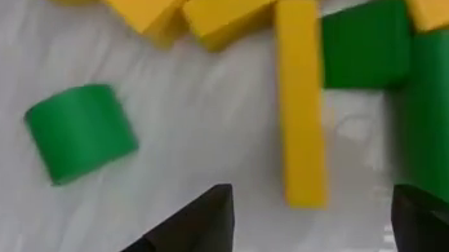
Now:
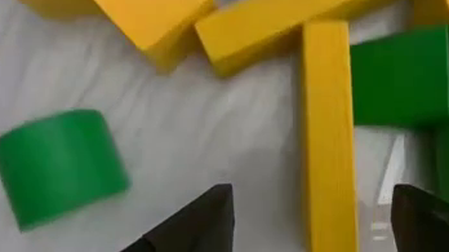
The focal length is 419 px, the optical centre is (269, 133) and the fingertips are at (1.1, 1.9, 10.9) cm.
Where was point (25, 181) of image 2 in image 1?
[54, 145]
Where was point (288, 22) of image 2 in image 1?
[264, 0]
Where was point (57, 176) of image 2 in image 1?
[79, 142]
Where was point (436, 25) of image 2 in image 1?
out of view
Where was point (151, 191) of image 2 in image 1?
[157, 151]
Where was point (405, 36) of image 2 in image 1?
[368, 7]
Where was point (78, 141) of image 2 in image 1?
[94, 112]
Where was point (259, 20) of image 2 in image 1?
[238, 0]
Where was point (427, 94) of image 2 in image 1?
[384, 60]
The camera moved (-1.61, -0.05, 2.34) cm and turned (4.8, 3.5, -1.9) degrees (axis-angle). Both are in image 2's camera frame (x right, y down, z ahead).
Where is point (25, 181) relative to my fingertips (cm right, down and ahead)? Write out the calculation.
In image 1: (54, 145)
Lens distortion: small
Without the rotation = (54, 145) rotated by (-4.8, -3.5, 1.9) degrees = (18, 173)
Shift in y = 173 - 181 = -8 px, too small to triangulate
Depth: about 12.9 cm
Right of the camera = (x - centre x) * depth / focal length = (25 - 269) * 12.9 / 419 = -7.5 cm
Down from the camera = (y - centre y) * depth / focal length = (181 - 133) * 12.9 / 419 = 1.5 cm
From the fingertips = (right, down, depth) - fingertips = (-7.5, 1.5, 12.9) - (1.1, 1.9, 10.9) = (-8.6, -0.4, 2.0) cm
Between the fingers? no
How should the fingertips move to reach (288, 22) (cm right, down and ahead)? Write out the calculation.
In image 1: (264, 0)
Lens distortion: small
Without the rotation = (264, 0) rotated by (-4.8, -3.5, 1.9) degrees = (242, 37)
Shift in x = 242 - 288 = -46 px
Pixels from centre = 242 - 269 = -27 px
Depth = (focal length * move right - pixels from centre * move ahead) / shift = (419 * (-1.61) - (-27) * 2.34) / (-46) = (-674.59 - (-63.18)) / (-46) = -611.41 / (-46) = 13.3 cm
Right of the camera = (x - centre x) * depth / focal length = (288 - 269) * 13.3 / 419 = 0.6 cm
Down from the camera = (y - centre y) * depth / focal length = (22 - 133) * 13.3 / 419 = -3.5 cm
From the fingertips = (right, down, depth) - fingertips = (0.6, -3.5, 13.3) - (1.1, 1.9, 10.9) = (-0.5, -5.4, 2.4) cm
Between the fingers? no
